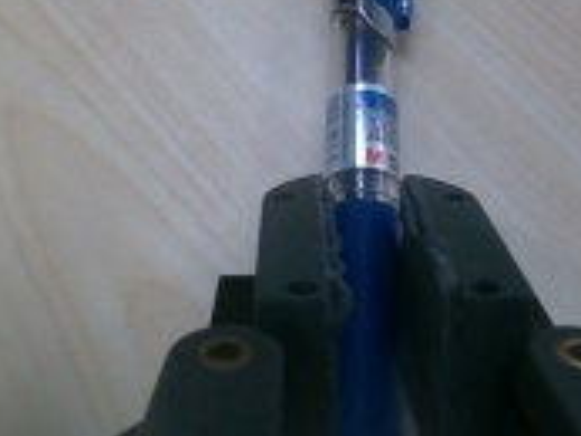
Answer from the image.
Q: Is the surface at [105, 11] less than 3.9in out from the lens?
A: no
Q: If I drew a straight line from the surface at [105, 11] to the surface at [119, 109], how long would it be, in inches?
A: 0.9in
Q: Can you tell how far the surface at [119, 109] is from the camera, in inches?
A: 5.2in
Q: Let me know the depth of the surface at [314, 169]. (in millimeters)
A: 117mm
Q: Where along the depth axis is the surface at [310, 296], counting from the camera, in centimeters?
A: 7.3cm
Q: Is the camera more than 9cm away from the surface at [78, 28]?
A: yes
